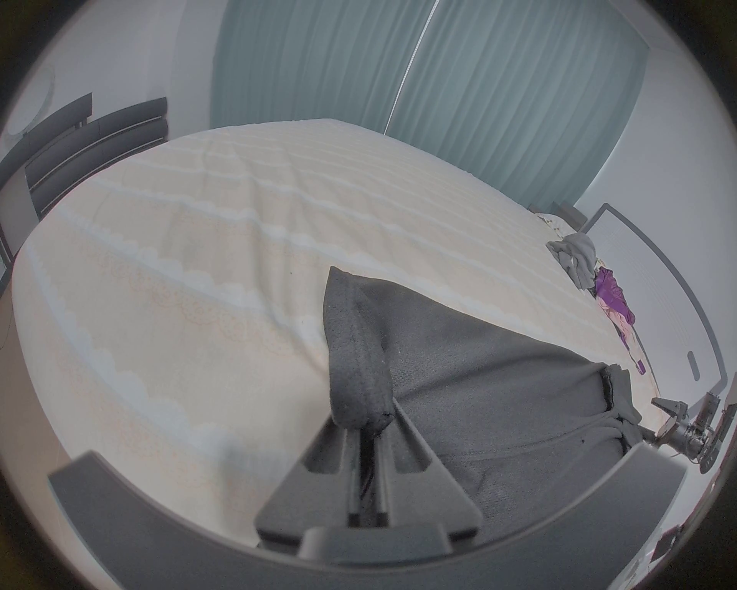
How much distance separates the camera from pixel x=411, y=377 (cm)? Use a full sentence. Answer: The z-distance from the camera to pixel x=411, y=377 is 11 cm.
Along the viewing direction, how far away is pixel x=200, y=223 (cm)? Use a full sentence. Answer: Pixel x=200, y=223 has a depth from the camera of 13 cm.
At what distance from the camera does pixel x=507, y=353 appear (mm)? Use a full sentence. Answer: The depth of pixel x=507, y=353 is 138 mm.
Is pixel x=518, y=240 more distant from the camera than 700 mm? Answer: nope
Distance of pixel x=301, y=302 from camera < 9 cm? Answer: nope
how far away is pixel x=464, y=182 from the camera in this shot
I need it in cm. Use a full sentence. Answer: The estimated depth of pixel x=464, y=182 from the camera is 64 cm.
